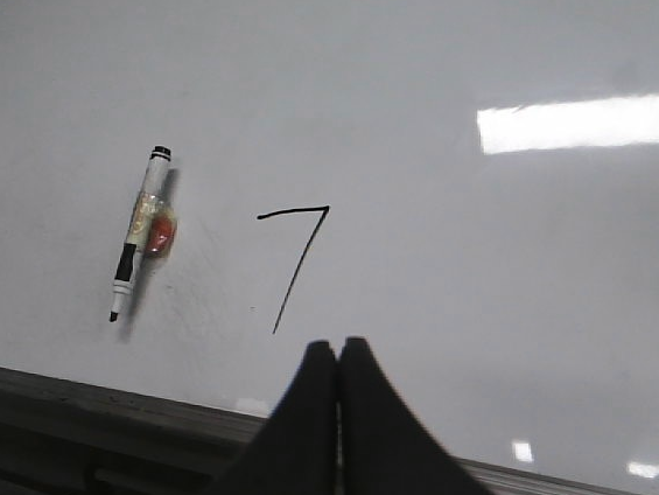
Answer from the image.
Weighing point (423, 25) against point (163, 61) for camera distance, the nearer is point (423, 25).
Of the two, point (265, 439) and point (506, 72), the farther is point (506, 72).
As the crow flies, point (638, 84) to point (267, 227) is 0.254 meters.
